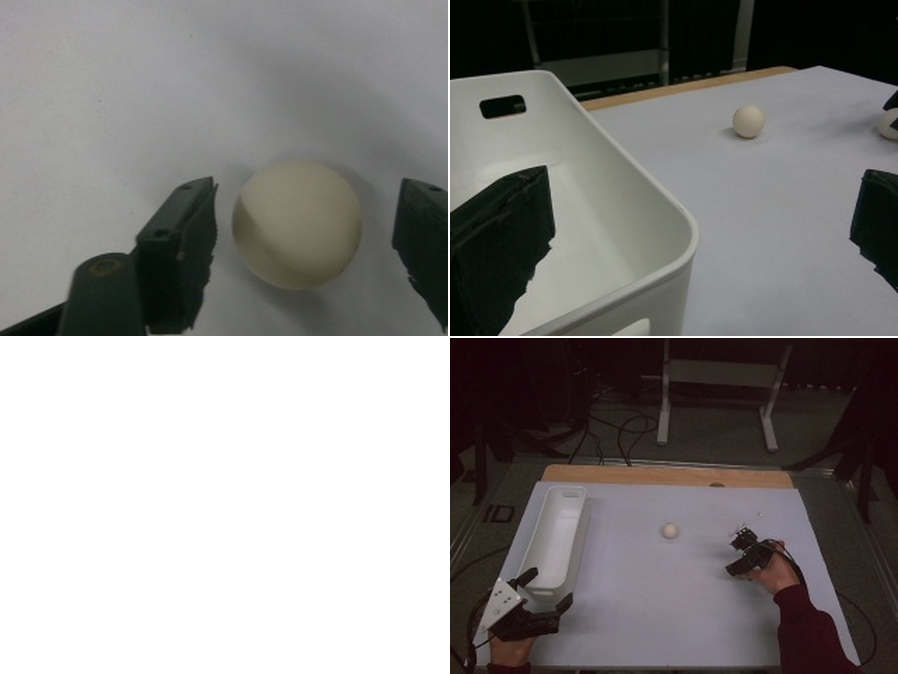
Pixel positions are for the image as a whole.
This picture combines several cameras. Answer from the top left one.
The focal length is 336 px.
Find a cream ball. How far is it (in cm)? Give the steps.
Location: (297, 224)
Opposite edges: (297, 160), (297, 289)
Apparent size = 289 - 160 = 129 px
Actual size ≈ 3.7 cm
Depth = focal length * actual size / apparent size = 336 * 3.7 / 129 = 9.6 cm
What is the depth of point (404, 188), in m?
0.094
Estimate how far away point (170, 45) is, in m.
0.126
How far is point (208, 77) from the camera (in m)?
0.126
